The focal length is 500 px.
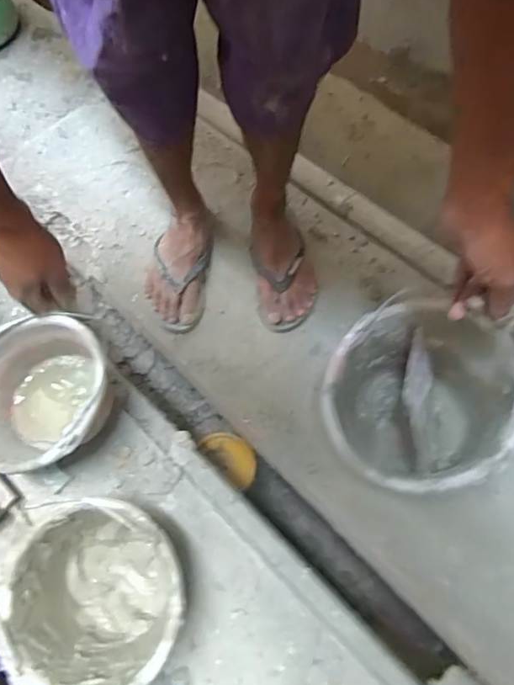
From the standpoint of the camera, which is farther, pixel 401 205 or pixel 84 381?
pixel 401 205

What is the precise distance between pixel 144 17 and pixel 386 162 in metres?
0.801

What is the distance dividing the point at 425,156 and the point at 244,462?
5.228 ft

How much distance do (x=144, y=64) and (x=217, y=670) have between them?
841mm

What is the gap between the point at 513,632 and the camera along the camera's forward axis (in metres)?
0.698

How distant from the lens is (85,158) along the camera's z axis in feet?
3.165

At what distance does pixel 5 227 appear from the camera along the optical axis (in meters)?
0.445

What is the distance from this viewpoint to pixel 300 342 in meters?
0.834

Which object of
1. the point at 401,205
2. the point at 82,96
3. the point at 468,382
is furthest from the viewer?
the point at 401,205

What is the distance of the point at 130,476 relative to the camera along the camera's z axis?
0.870 meters

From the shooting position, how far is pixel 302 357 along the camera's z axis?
82.5 centimetres

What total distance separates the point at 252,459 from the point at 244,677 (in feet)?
5.042

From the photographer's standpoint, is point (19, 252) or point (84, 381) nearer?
point (19, 252)

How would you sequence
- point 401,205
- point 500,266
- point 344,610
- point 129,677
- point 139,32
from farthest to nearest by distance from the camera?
point 401,205 → point 344,610 → point 129,677 → point 139,32 → point 500,266

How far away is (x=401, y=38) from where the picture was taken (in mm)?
913

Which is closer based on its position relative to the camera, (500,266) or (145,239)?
(500,266)

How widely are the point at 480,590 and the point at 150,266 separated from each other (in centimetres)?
69.1

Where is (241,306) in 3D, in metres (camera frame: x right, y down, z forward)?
(-0.027, -0.064, 0.867)

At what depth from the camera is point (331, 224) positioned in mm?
914

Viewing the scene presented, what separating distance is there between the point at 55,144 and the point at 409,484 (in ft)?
2.936

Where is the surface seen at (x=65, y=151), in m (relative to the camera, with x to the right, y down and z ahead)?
(-0.387, -0.385, 0.967)

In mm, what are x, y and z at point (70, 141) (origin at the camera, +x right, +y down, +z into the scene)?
(-381, -409, 975)

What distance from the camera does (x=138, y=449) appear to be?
2.891ft
